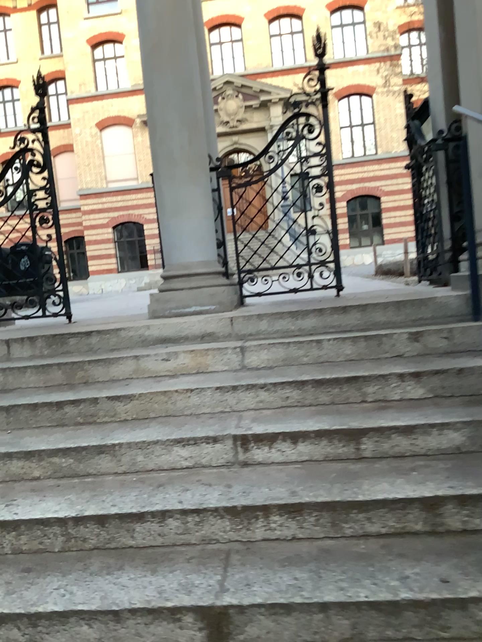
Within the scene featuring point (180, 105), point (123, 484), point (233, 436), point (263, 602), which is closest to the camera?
point (263, 602)

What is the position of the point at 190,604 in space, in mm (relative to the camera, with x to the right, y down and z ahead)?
(-140, 829, 1520)

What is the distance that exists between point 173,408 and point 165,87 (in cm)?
227

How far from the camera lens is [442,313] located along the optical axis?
9.67 feet

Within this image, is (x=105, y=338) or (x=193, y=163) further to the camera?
(x=193, y=163)

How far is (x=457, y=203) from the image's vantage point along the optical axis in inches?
156

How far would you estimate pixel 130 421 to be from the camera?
241cm

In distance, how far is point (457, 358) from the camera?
8.38 feet

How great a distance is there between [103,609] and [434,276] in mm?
3381

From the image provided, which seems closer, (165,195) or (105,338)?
(105,338)

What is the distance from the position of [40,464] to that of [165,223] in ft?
6.16

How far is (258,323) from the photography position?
3139 millimetres

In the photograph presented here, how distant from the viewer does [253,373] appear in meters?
2.61

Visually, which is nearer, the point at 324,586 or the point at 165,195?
the point at 324,586

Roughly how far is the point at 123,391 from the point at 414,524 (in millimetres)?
1456

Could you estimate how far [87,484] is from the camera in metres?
2.09

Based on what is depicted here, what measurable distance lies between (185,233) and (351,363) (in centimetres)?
160

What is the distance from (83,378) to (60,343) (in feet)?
1.73

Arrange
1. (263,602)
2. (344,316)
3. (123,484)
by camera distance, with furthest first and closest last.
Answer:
(344,316), (123,484), (263,602)

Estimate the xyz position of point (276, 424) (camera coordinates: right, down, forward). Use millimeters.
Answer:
(151, 458, 2217)

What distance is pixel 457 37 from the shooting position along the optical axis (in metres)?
3.56

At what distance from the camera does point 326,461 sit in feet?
6.75

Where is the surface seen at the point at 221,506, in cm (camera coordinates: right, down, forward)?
(-7, 67, 185)
